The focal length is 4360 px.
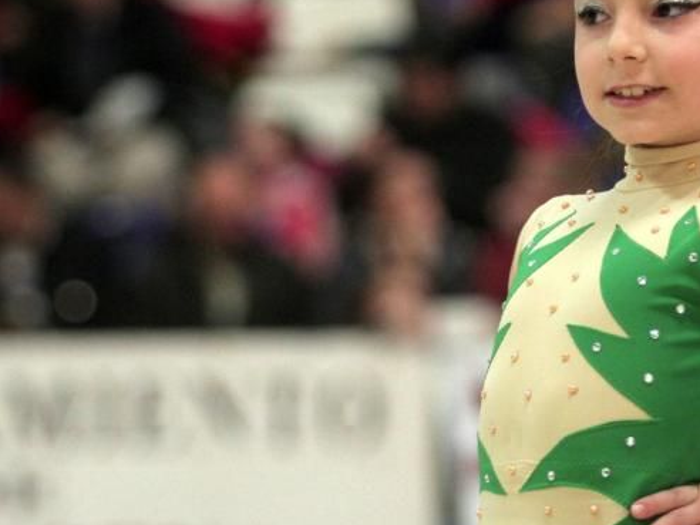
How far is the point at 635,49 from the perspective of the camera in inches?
197

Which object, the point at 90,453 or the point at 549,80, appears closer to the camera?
the point at 90,453

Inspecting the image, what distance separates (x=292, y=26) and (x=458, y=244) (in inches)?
187

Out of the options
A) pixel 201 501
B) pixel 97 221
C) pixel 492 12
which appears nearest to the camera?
pixel 201 501

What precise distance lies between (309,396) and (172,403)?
44 centimetres

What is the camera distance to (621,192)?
533 cm

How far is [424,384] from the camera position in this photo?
46.1 feet

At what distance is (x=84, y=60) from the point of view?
19500mm

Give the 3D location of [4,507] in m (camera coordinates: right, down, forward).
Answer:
(-1.11, 0.79, 14.05)

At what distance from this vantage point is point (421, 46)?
1927cm

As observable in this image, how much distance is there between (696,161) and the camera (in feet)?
16.9

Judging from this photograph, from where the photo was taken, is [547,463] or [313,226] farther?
[313,226]

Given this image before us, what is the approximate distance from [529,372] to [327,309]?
10269 millimetres

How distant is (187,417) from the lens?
14.1 meters

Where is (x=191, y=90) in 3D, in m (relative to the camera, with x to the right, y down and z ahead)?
(-0.71, -0.77, 19.49)

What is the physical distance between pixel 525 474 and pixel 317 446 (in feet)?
29.4

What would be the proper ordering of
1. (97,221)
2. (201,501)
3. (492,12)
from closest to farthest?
(201,501), (97,221), (492,12)

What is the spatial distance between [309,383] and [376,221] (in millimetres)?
2486

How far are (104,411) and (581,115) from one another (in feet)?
27.1

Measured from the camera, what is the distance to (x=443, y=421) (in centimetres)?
1409

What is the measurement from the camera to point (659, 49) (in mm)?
5003

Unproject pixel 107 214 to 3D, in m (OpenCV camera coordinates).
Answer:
(-0.96, -0.19, 17.33)

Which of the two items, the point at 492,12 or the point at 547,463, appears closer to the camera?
the point at 547,463
